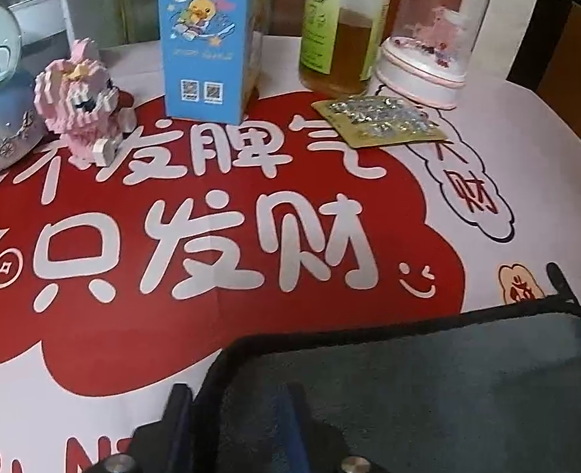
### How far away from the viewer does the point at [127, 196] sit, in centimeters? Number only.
22.6

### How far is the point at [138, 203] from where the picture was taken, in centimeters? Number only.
22.3

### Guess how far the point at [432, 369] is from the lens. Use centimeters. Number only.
17.2

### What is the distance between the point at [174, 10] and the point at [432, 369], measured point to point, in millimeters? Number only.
274

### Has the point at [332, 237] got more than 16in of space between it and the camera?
No.

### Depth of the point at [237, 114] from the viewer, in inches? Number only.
11.1

